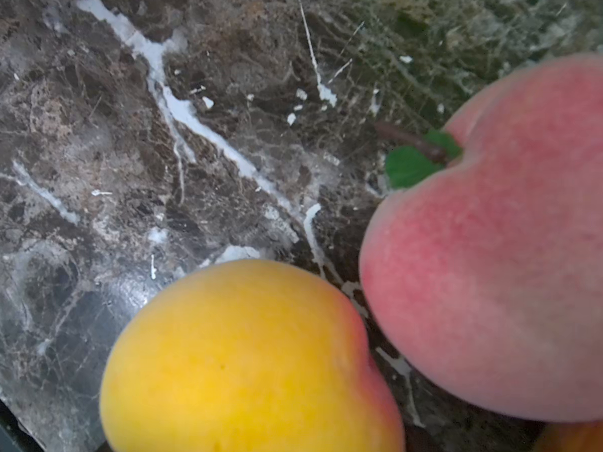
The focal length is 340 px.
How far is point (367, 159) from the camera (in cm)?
13.8
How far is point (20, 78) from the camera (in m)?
0.170
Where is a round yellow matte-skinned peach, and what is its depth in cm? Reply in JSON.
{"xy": [254, 427], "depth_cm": 6.8}
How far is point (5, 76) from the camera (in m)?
0.171
